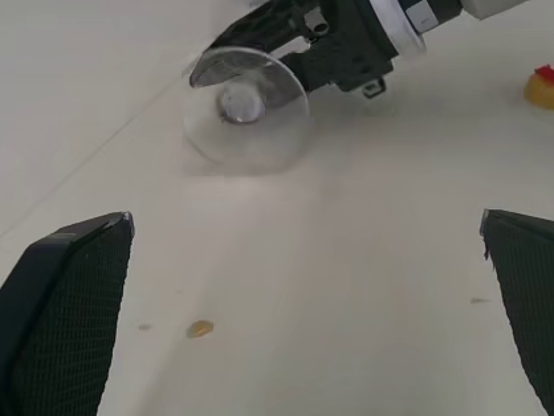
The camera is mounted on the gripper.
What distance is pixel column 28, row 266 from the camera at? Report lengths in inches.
2.9
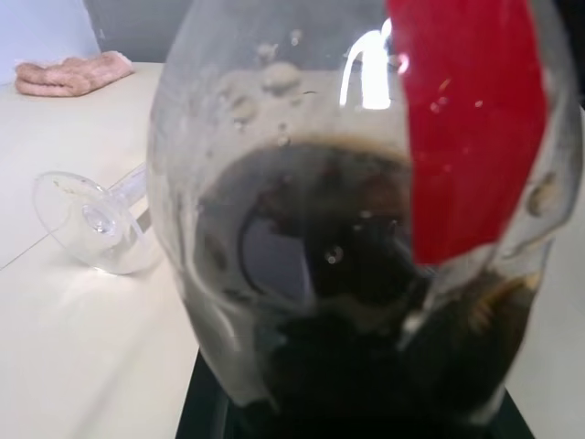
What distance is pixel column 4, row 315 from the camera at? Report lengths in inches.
7.6
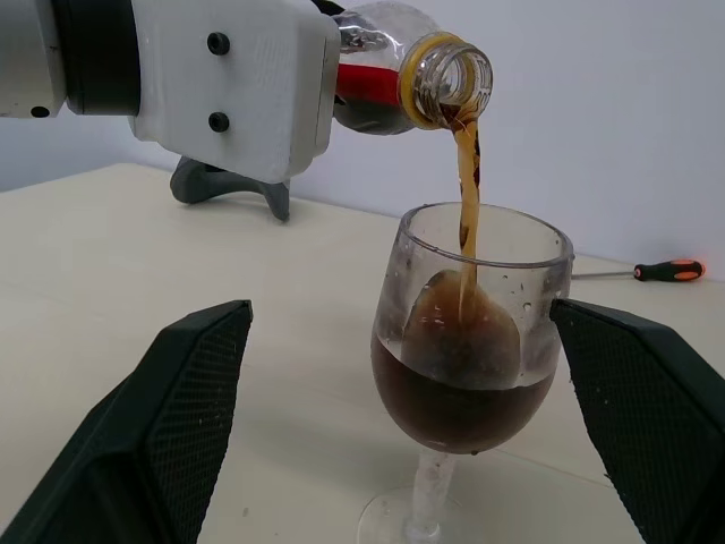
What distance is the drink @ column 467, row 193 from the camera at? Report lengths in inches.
6.7
